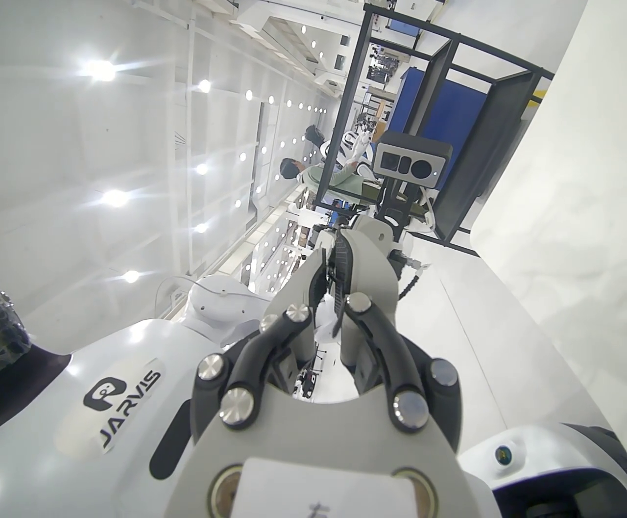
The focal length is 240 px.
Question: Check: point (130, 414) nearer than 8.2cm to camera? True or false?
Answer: False

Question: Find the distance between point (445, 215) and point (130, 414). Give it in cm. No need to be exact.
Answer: 137cm

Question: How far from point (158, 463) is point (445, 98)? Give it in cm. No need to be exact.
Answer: 182cm

